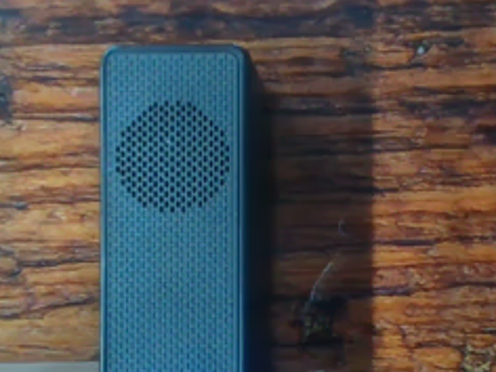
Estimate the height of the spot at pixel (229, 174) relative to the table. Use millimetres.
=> 61 millimeters
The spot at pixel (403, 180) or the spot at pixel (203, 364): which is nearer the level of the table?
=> The spot at pixel (403, 180)
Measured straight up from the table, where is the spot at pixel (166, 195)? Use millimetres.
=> 58 millimeters
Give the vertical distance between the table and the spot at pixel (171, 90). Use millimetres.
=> 59 millimeters
